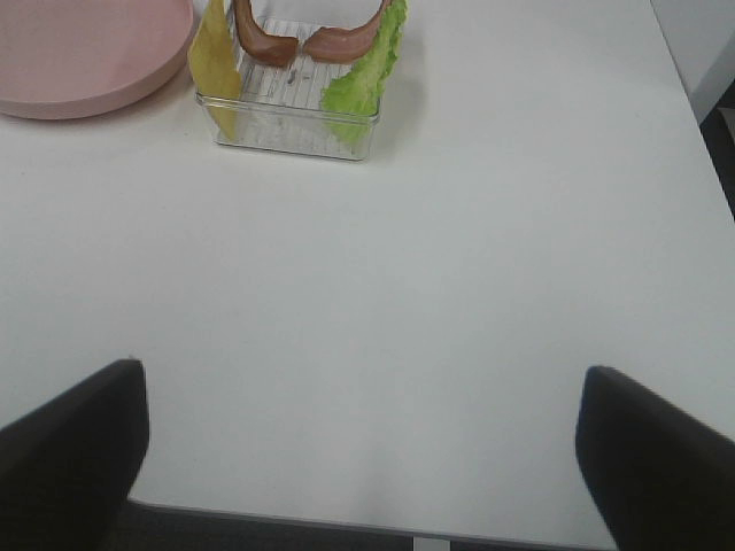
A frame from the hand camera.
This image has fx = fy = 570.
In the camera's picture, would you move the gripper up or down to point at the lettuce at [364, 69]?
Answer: Judging by the wrist camera, the tool tip reaches alignment with the lettuce at [364, 69] by moving up.
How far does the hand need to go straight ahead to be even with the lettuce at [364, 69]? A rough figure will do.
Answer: Along the gripper's pointing direction, the lettuce at [364, 69] lies ahead of the fingertips by 36 cm.
